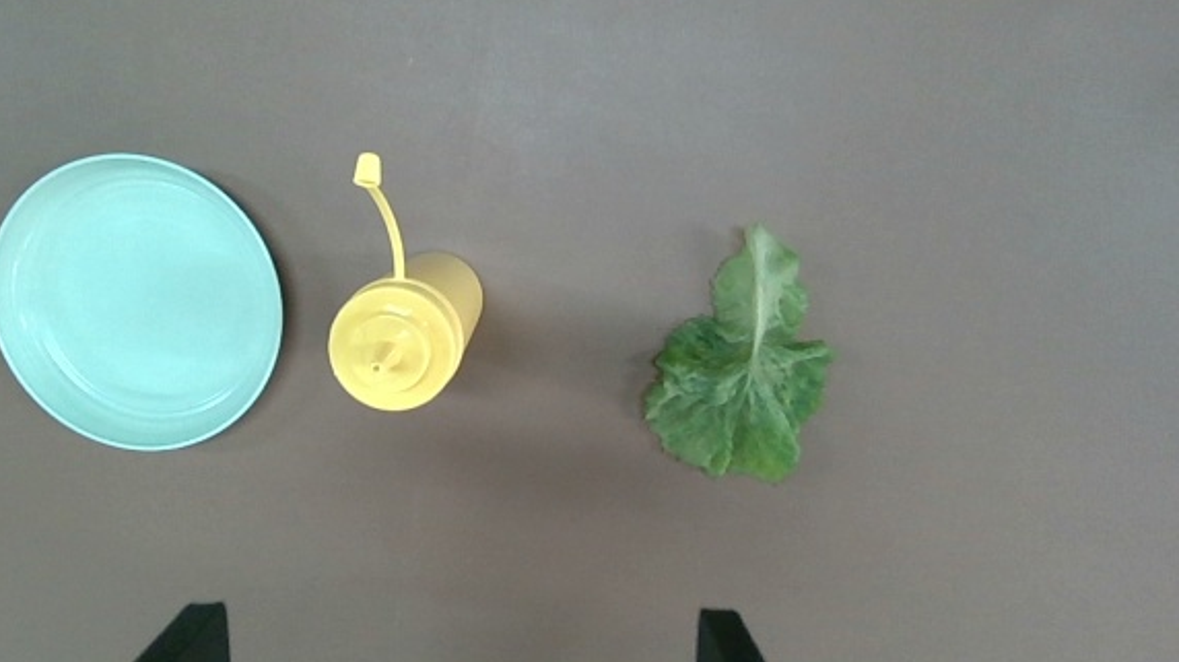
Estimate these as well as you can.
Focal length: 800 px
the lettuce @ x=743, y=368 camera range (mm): 527
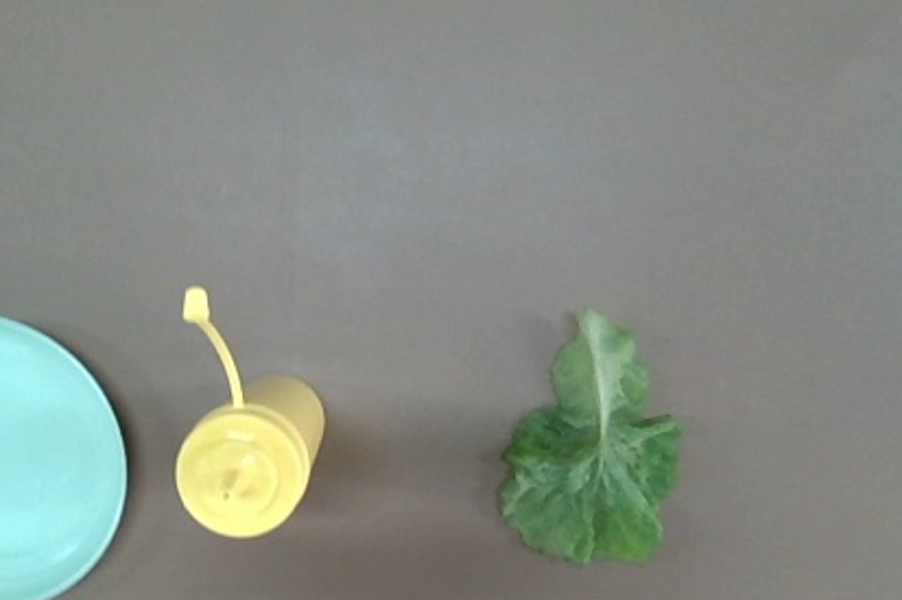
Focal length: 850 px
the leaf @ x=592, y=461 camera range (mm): 556
